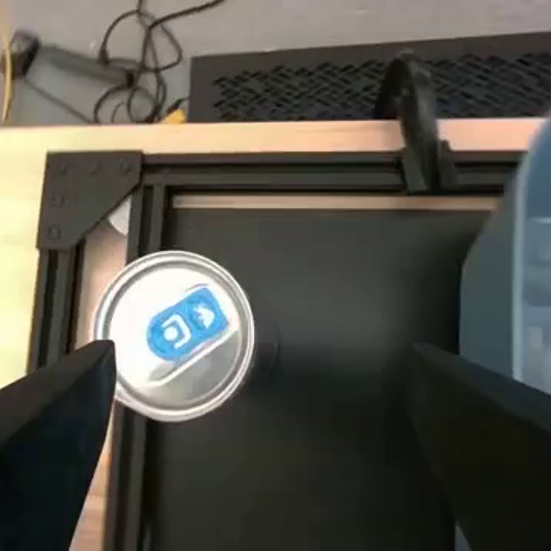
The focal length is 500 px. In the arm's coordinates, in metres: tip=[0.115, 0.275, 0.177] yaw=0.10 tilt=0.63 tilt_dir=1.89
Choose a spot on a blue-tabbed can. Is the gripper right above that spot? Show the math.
Blue-tabbed can: at (175, 335)
Spot straight below the gripper: (282, 395)
Offset right in the picture ≈ -0.030 m
Offset up in the picture ≈ 0.014 m
Picture right, in the arm's axes = (cos(yaw), sin(yaw)) = (cos(0.10), sin(0.10)) = (0.995, 0.100)
Picture up, in the arm's axes = (-sin(yaw), cos(yaw)) = (-0.100, 0.995)
Move = offset right × picture right + offset up × picture up = -0.030 × (0.995, 0.100) + 0.014 × (-0.100, 0.995) = (-0.031, 0.011) m
New position = tip + move = (0.115, 0.275) + (-0.031, 0.011) = (0.084, 0.286) m
Length of the move = √((-0.031)² + 0.011²) = 0.033 m
Lined up (within 0.02 m)? 0.033 ≥ 0.02, so no
